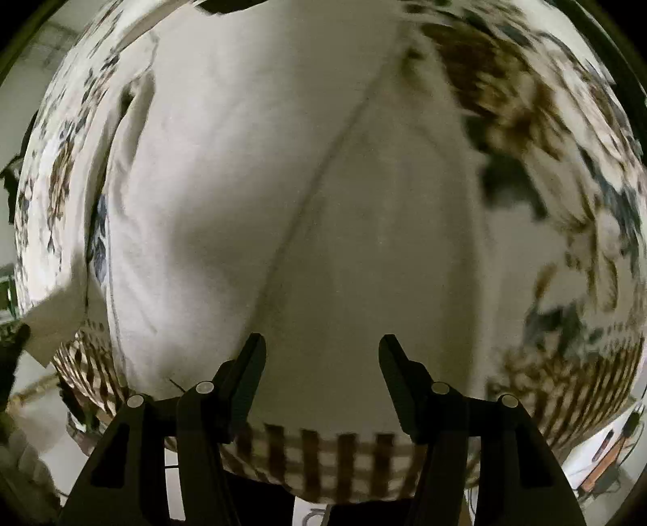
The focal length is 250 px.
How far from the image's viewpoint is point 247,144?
131 mm

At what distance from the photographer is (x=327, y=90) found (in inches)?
4.59

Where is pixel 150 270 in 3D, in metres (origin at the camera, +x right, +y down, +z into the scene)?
(-0.128, -0.003, 0.157)

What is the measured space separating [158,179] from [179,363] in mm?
139

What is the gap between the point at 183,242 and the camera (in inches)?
5.78

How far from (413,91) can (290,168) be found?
0.281 feet

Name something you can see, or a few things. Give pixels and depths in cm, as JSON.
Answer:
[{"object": "plain white garment", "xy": [251, 194], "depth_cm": 13.5}]

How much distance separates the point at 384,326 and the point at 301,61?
6.61 inches

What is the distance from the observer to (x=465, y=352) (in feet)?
0.417

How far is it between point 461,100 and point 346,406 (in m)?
0.200

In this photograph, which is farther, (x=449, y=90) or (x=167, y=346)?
(x=167, y=346)

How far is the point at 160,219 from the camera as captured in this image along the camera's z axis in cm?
14.8

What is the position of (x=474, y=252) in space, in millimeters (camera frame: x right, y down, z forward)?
(82, -11, 119)

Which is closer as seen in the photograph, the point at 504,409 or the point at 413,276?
the point at 504,409

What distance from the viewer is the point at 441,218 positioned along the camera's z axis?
11.9cm

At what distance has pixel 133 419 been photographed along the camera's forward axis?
0.209ft

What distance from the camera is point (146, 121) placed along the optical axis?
0.141m

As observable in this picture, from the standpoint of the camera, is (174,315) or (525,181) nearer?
(525,181)
